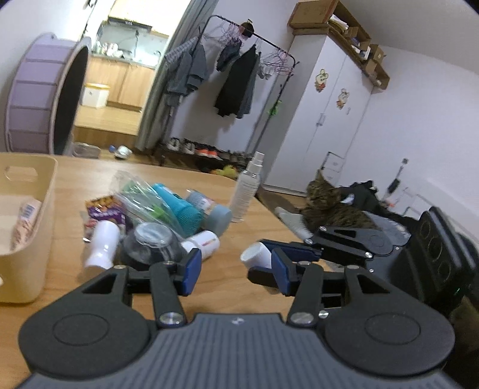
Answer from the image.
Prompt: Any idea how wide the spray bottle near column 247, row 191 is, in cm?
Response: 3.9

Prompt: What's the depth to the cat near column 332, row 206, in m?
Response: 0.690

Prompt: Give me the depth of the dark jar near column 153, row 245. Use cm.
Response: 20.0

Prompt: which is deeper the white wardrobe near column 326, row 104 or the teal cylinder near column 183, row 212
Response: white wardrobe

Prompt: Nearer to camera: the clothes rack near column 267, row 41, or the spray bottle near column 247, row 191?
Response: spray bottle

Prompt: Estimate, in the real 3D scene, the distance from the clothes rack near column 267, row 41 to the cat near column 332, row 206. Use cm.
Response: 186.4

